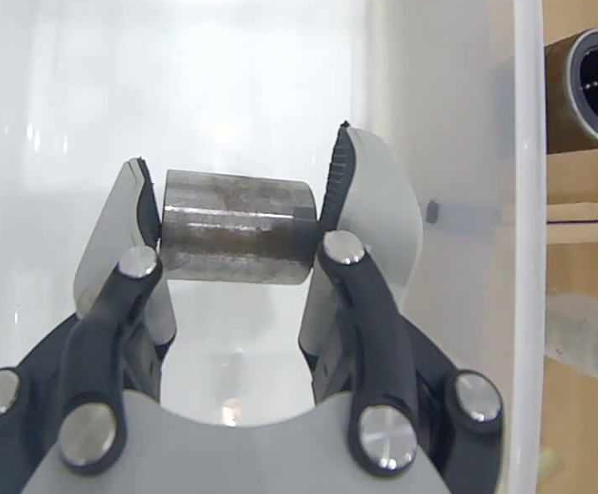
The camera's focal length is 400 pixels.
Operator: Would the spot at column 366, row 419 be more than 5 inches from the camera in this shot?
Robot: No
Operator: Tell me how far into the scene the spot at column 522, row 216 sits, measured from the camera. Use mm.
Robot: 127 millimetres
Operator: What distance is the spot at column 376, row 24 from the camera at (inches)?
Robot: 7.8 inches
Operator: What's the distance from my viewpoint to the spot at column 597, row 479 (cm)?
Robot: 28.6 centimetres
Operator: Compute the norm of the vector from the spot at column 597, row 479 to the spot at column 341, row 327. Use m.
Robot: 0.296 metres
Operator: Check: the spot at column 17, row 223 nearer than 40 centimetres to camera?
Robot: Yes
